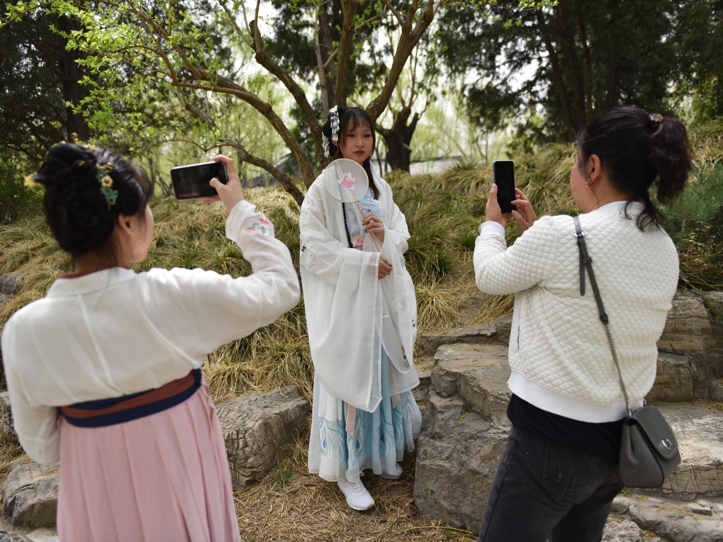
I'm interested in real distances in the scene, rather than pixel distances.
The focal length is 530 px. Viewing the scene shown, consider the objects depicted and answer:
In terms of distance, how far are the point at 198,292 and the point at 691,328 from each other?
117 inches

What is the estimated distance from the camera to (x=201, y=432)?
4.34ft

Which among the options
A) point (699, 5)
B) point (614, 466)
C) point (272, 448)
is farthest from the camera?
point (699, 5)

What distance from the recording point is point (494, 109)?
29.2 feet

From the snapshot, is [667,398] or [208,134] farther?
[208,134]

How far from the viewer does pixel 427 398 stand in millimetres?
3303

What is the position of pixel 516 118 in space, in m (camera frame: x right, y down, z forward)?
(2.60, -2.57, 9.06)

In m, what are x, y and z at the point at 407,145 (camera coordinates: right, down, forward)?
(0.81, -2.24, 9.58)

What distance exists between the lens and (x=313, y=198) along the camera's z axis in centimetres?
274

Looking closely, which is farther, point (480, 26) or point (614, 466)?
point (480, 26)

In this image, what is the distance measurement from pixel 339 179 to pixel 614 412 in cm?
173

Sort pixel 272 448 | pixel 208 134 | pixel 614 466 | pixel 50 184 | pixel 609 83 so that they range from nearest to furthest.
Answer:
1. pixel 50 184
2. pixel 614 466
3. pixel 272 448
4. pixel 208 134
5. pixel 609 83

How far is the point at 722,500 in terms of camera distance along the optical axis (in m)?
2.42

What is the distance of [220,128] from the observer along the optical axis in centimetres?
481

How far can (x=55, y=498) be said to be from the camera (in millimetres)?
2956

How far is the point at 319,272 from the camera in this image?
2.72 metres

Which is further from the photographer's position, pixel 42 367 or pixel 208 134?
pixel 208 134

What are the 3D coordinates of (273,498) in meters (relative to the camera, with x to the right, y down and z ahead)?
(-0.51, 1.31, 3.05)

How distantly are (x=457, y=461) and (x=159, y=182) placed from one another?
13.7 m

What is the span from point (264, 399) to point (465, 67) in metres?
6.82

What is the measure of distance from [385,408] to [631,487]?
156 cm

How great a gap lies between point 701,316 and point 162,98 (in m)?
6.76

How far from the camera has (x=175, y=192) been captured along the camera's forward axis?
4.83 ft
